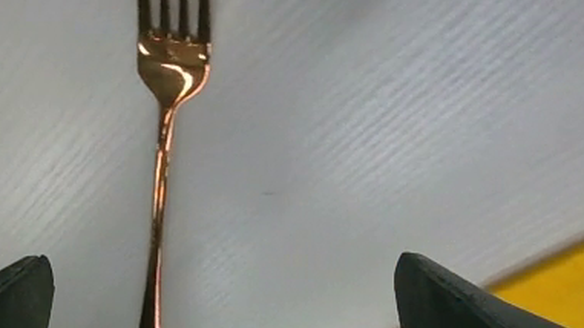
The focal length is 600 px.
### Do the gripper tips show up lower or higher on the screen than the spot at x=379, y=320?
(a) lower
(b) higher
(b) higher

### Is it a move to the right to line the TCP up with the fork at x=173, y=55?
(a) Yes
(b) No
(b) No

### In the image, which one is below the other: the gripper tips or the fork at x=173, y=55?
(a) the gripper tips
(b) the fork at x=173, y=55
(a) the gripper tips

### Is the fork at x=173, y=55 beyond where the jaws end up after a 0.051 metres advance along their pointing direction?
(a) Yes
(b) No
(a) Yes

